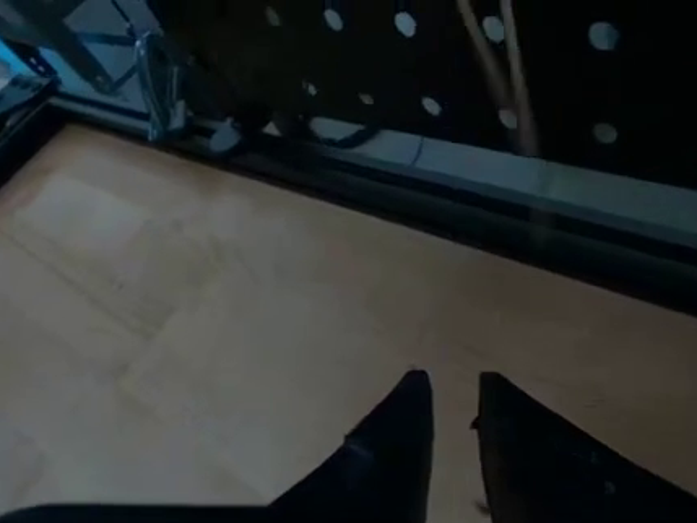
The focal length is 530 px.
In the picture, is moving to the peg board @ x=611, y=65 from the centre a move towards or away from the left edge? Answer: away from
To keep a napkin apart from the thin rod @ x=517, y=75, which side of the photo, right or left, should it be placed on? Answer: left
